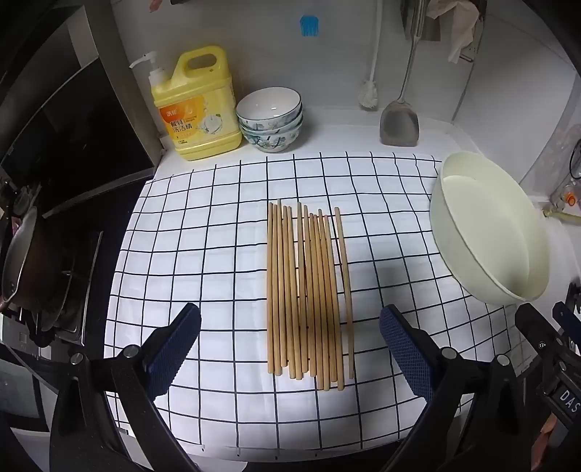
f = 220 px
[request] The chopsticks near (308, 290) to the spot at pixel (372, 328), how far? Measure in centimeters. A rough figure will do. Answer in JSON.
[reply] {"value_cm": 9}
[request] Which is the far one, the spot at pixel (375, 131) or the chopsticks near (308, 290)? Answer in JSON.
[reply] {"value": "spot at pixel (375, 131)"}
[request] Could you estimate how far the spot at pixel (382, 230) is from the camera? Measure in centimeters. A rough figure will do. Answer in JSON.
[reply] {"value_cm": 31}
[request] Estimate the real-world distance between the spot at pixel (157, 270) and the spot at pixel (375, 131). Measure in centimeters. A rough figure will do. Answer in JSON.
[reply] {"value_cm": 51}
[request] I'd like the distance from the camera to the spot at pixel (157, 270). Measure in centimeters. A rough figure will do. Answer in JSON.
[reply] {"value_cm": 29}
[request] Could you estimate how far the spot at pixel (372, 328) is from the camera? Measure in centimeters. A rough figure will do. Answer in JSON.
[reply] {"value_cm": 24}
[request] the spot at pixel (303, 249) further from lens than the spot at pixel (377, 192)
Answer in JSON.
[reply] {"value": false}
